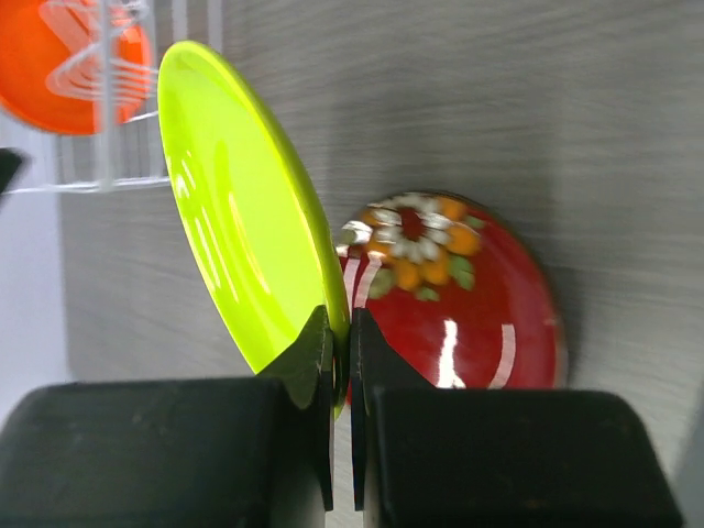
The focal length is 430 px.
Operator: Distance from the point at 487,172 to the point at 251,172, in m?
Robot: About 0.122 m.
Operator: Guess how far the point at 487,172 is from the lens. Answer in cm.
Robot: About 22.6 cm.
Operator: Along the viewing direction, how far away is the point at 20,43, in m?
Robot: About 0.390 m.
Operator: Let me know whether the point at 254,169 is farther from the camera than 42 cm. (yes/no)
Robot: No.
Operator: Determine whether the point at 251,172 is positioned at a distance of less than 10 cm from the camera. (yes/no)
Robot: No.
